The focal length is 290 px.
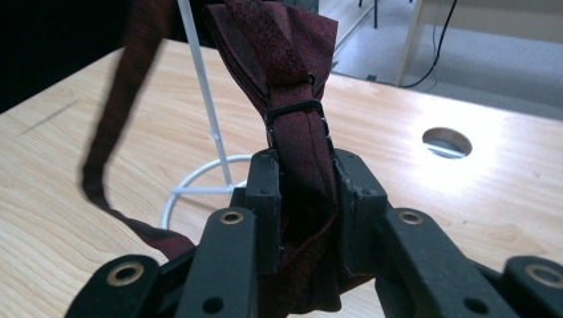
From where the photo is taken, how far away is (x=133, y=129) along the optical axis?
0.36 meters

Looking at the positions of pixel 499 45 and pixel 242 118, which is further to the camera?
pixel 499 45

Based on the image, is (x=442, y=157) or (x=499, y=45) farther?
(x=499, y=45)

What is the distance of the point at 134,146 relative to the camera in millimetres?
336

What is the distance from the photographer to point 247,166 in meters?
0.30

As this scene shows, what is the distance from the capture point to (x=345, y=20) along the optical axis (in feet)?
7.16

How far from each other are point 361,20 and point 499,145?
2.17m

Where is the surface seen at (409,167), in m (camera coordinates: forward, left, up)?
(0.289, -0.129, -0.009)

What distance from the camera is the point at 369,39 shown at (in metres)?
1.96

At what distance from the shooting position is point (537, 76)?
1.50 m

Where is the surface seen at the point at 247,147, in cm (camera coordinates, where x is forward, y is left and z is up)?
(32.1, 3.7, 1.2)

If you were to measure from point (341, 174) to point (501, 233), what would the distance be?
22.3 cm

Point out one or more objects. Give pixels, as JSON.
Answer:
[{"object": "bow tie", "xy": [292, 86]}]

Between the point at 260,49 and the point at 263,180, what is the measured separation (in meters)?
0.05

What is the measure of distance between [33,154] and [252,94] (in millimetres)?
363

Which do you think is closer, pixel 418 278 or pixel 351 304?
pixel 418 278

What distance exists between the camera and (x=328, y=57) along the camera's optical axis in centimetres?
12.4

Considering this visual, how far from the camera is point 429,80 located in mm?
1549
